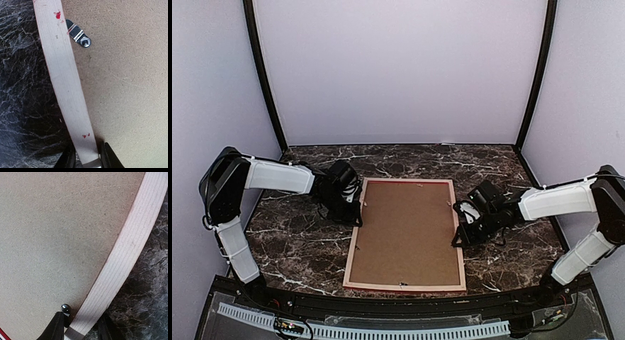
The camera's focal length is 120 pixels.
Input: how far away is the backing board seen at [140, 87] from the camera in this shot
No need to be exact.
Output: about 10 centimetres
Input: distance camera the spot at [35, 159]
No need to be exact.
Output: about 9 centimetres
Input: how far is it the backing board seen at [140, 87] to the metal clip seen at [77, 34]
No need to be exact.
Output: about 7 centimetres
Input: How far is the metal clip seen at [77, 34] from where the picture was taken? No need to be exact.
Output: about 8 centimetres
